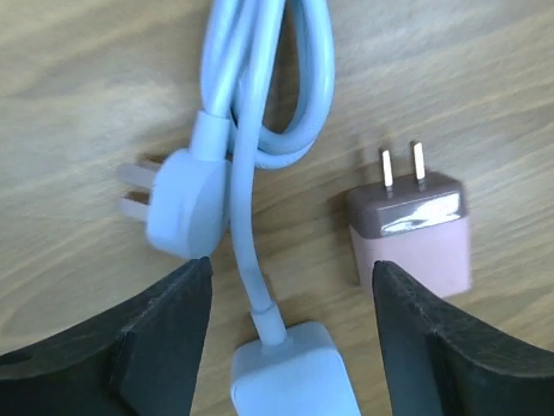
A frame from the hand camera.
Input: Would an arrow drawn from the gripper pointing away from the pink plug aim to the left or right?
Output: left
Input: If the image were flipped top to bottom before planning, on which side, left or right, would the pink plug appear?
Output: right
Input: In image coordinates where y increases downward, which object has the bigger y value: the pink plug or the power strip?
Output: the power strip
